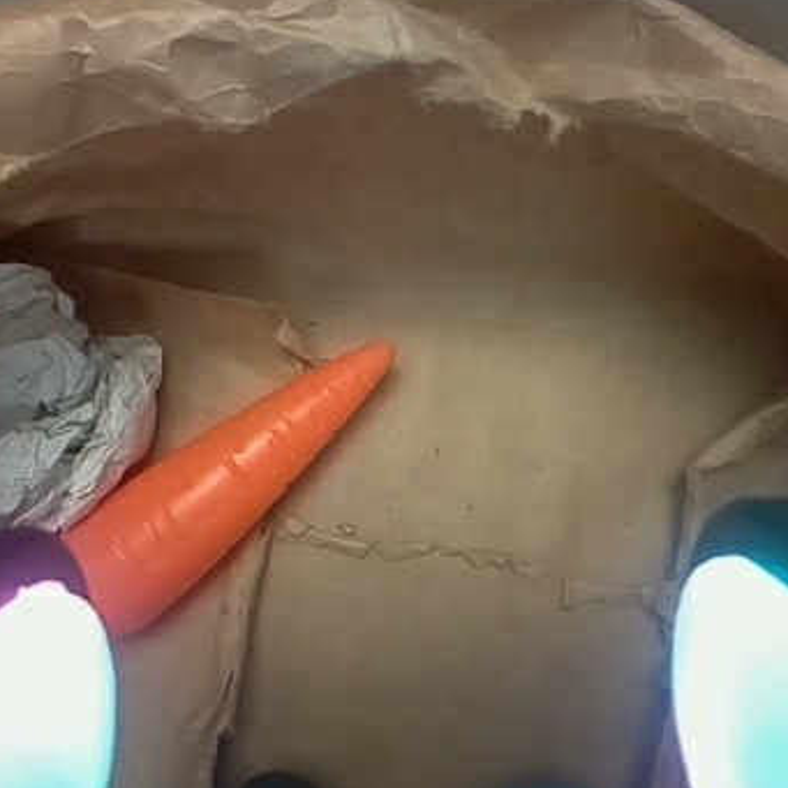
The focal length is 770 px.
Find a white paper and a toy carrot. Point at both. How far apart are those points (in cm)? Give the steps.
White paper: pixel (35, 405), depth ~ 17.5 cm
Toy carrot: pixel (222, 481), depth ~ 17.6 cm
Difference across the image ~ 4.7 cm
Depth difference = 17.6 - 17.5 = 0.1 cm
Straight-line distance = sqrt(difference across the image**2 + depth difference**2) = sqrt(4.7**2 + 0.1**2) = 4.7 cm
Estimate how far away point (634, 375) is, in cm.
19.4
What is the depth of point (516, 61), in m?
0.108
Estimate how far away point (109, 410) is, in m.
0.177
